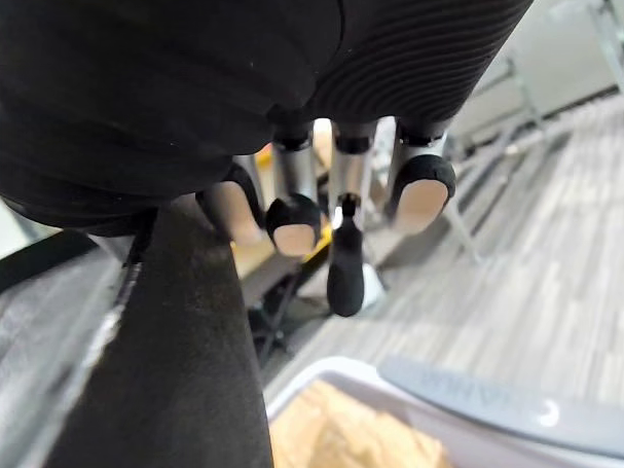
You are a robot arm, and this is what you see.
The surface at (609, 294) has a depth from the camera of 81.0 cm.
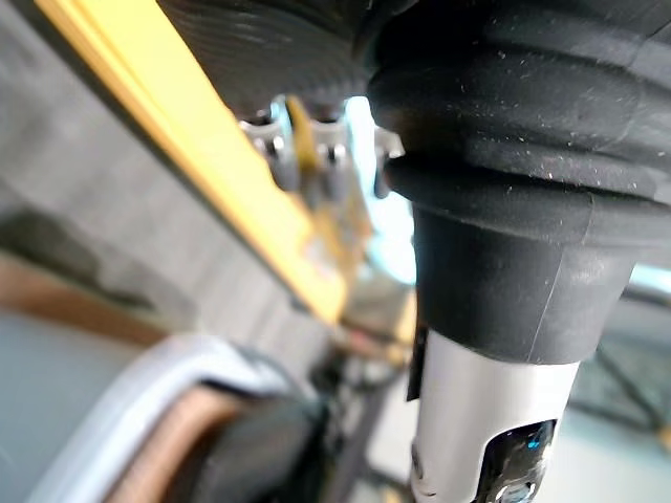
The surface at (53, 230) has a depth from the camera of 55.6 cm.
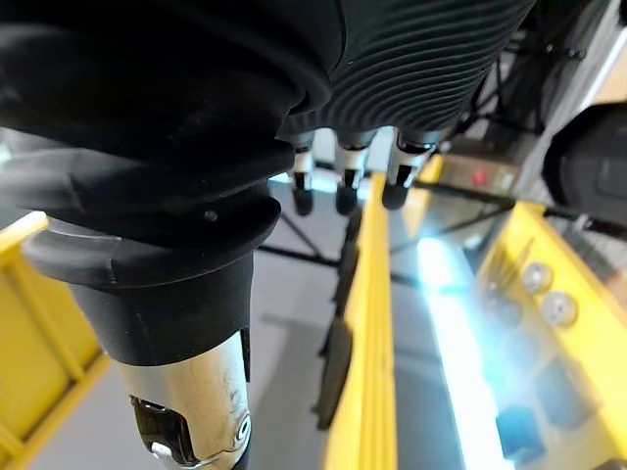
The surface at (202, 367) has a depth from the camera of 8.0 cm.
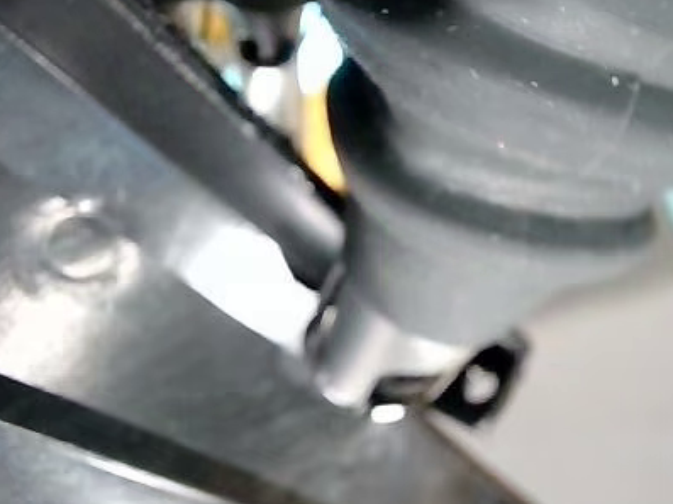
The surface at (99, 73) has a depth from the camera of 7.6 cm.
